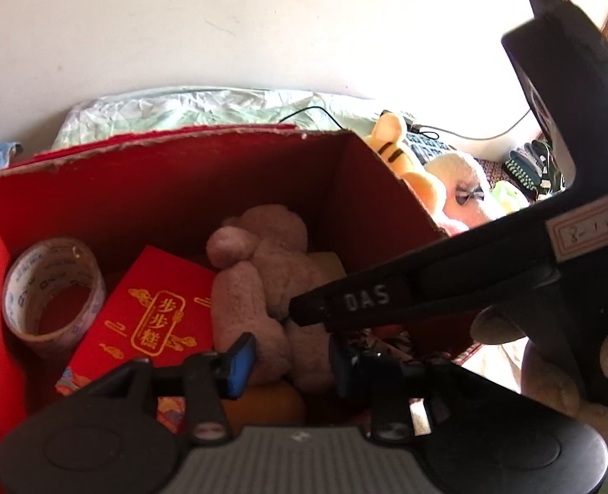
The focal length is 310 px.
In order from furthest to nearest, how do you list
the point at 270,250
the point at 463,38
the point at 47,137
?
the point at 463,38 > the point at 47,137 > the point at 270,250

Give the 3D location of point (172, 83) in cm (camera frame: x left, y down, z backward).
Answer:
(23.3, -29.4, -46.9)

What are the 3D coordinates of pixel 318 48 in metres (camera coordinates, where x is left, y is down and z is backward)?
(-0.028, -0.395, -0.532)

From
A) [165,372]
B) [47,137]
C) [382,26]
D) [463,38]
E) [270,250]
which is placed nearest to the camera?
[165,372]

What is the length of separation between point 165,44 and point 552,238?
566mm

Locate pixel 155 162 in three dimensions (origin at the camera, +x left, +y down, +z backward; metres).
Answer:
(0.095, -0.055, -0.181)

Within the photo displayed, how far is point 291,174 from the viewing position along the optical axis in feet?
0.811

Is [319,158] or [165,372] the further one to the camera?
[319,158]

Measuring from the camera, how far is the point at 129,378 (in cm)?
8.1

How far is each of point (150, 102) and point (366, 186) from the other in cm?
40.2

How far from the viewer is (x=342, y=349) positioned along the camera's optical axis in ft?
0.380

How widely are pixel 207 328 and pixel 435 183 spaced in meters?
0.199

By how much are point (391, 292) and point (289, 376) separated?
111 millimetres

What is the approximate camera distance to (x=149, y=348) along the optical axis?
16.8 cm

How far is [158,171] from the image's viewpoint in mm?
186

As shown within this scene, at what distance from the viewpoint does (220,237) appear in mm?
193

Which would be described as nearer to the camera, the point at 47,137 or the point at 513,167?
the point at 47,137

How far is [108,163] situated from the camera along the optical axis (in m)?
0.161

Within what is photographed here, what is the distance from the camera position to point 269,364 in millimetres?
151

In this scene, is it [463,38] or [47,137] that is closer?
[47,137]

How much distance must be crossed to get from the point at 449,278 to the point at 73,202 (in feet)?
0.700

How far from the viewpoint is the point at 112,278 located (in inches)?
8.60

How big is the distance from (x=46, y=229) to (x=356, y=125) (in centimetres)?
53.7
